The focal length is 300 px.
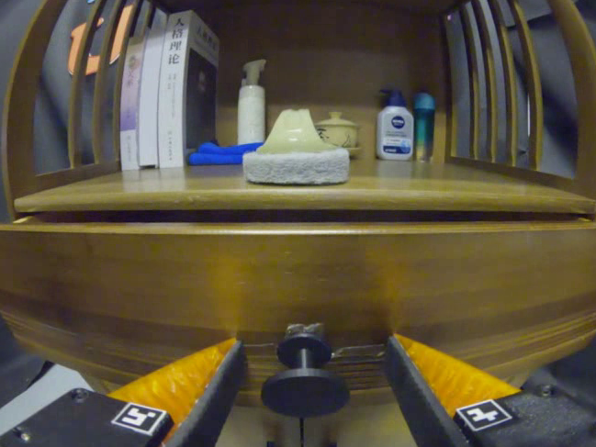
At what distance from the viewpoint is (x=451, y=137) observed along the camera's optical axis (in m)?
0.47

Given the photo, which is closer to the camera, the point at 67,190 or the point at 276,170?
the point at 276,170

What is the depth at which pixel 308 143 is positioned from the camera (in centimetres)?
18.2

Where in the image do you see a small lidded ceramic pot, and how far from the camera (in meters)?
(338,130), 0.416 meters

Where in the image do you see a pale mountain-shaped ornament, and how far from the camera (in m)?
(294, 134), 0.184 m

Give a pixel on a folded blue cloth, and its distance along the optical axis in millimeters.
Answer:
(219, 155), 361 millimeters

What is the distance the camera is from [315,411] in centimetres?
10.6

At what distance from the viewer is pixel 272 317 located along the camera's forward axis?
0.14 m

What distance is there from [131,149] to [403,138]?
426 mm

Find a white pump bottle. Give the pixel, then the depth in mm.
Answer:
[251, 106], 436 mm

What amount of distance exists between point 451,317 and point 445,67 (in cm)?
52.6

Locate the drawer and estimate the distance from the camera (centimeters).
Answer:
[105,287], 13.3 centimeters

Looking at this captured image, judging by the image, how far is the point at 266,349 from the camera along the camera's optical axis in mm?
142

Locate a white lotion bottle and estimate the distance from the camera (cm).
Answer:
(395, 128), 45.2 cm

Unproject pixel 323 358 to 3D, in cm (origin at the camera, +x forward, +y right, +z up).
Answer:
(12.8, 1.2, -7.4)

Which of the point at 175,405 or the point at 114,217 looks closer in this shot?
the point at 175,405

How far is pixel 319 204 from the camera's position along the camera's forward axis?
6.45 inches

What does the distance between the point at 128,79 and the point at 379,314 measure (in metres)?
0.44

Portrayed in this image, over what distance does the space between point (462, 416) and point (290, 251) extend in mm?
100

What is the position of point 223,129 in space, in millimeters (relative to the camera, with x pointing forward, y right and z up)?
(500, -136, 194)

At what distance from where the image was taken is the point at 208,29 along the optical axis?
1.204 feet

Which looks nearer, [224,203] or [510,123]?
[224,203]

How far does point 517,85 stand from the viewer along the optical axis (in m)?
0.27
